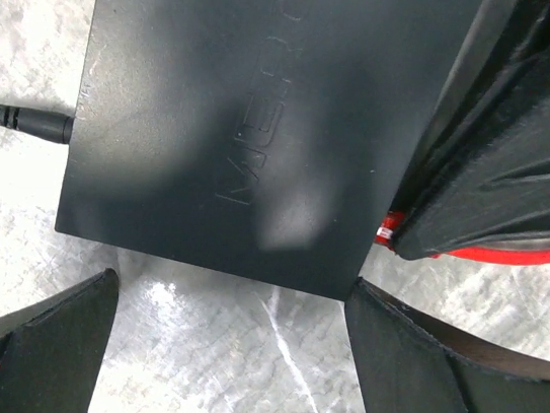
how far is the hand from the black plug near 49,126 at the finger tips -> 3.2 inches
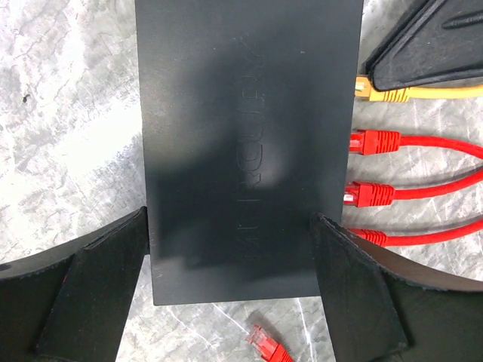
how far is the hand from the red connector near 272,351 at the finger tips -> 4.0 inches
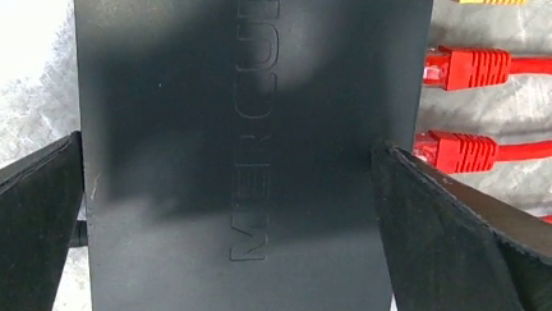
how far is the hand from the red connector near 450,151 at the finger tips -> 2.9 inches
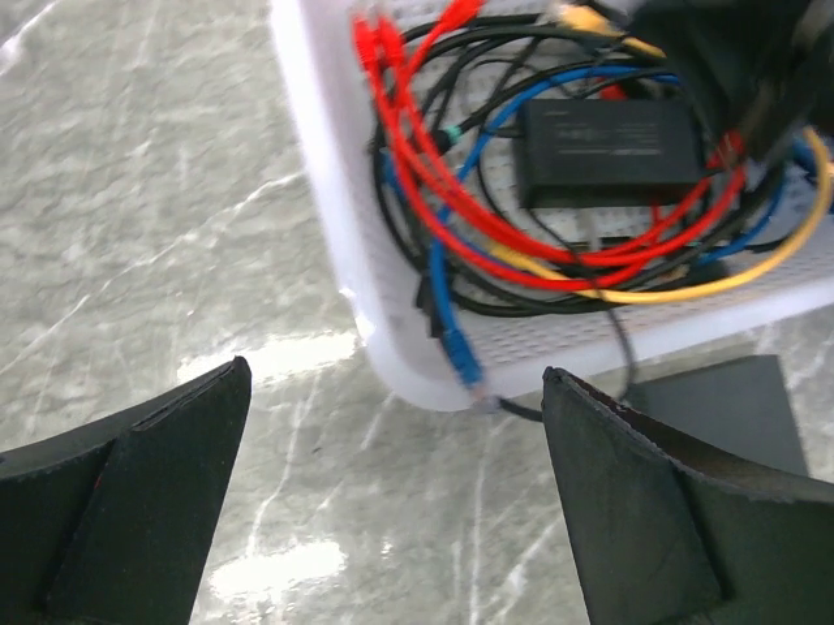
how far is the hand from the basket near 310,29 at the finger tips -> 7.6 inches
